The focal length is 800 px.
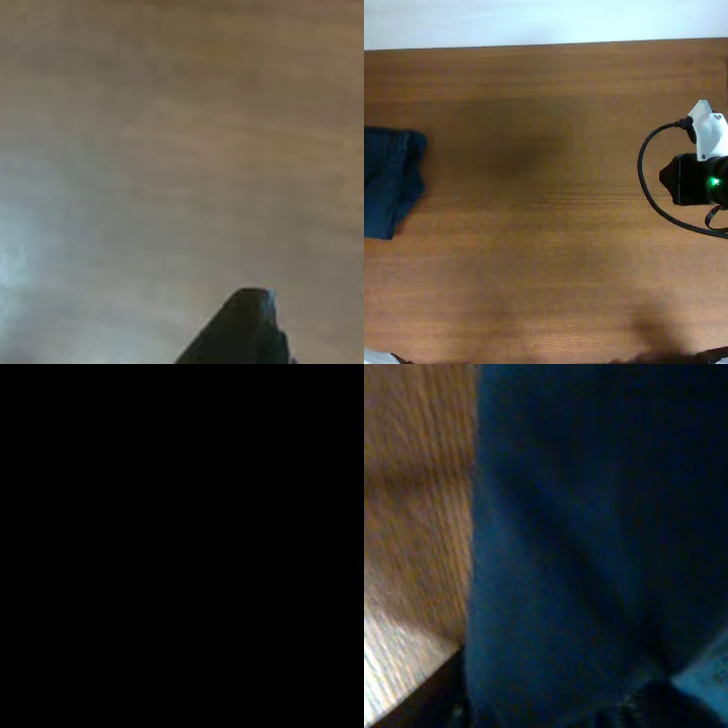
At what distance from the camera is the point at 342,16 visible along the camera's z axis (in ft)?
1.184

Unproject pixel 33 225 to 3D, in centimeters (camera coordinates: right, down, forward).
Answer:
(-7.9, 2.5, 46.2)

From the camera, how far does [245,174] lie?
39.4cm

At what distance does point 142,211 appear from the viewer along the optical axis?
42.6 centimetres

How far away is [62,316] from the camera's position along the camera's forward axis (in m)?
0.460

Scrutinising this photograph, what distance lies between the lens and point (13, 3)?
0.452m

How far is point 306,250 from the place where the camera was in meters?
0.382

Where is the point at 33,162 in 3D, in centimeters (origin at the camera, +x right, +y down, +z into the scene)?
(-7.8, -1.0, 45.7)

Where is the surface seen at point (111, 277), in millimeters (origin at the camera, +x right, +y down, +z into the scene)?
(-35, 52, 440)

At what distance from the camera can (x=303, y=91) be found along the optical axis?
14.72 inches

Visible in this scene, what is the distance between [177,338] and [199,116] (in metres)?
0.118

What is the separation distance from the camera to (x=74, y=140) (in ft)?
1.449

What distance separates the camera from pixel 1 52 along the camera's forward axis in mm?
460
